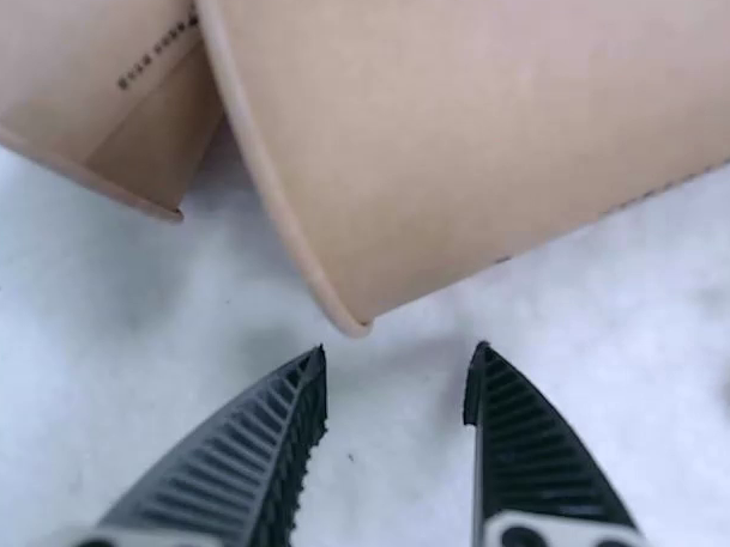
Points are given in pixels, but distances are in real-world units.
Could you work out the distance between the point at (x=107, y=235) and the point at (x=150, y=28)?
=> 7.8 cm.
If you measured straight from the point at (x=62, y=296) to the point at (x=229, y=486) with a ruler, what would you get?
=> 10.5 cm.
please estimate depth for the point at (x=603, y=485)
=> 7.9 cm.
